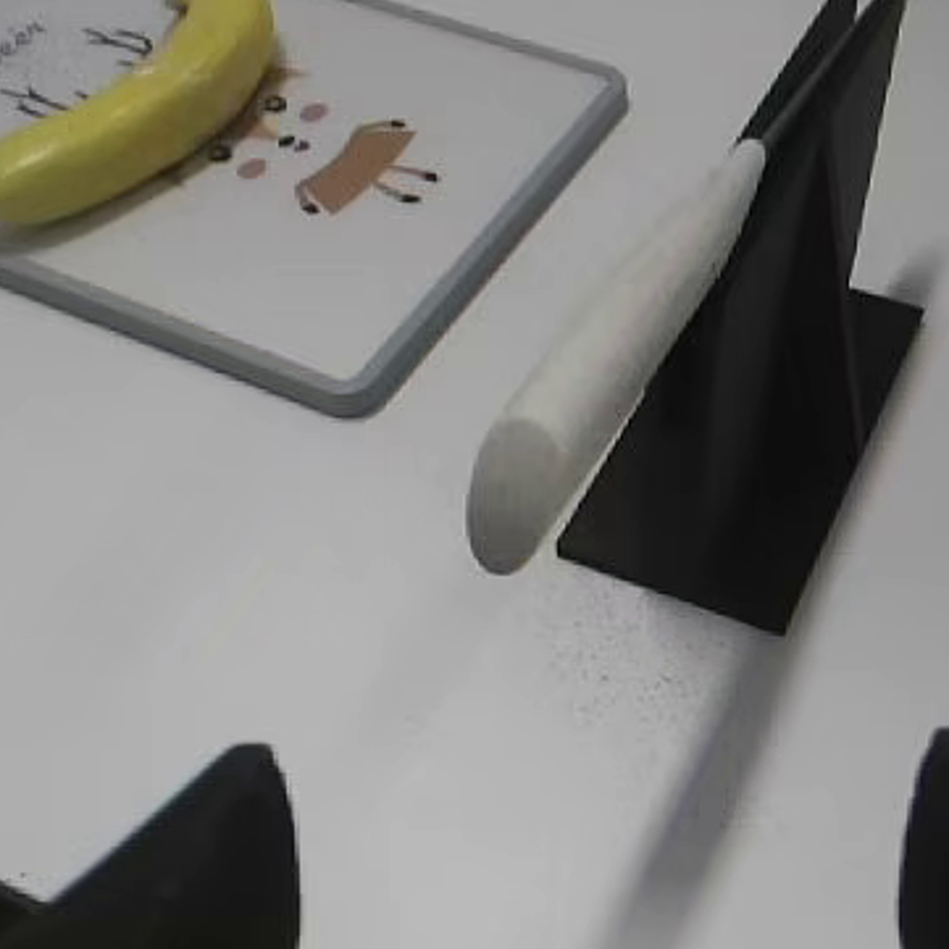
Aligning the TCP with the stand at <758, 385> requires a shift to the right.
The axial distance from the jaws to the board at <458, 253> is forty centimetres.
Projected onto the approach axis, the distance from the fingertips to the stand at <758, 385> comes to twenty-six centimetres.
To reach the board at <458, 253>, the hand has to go left.
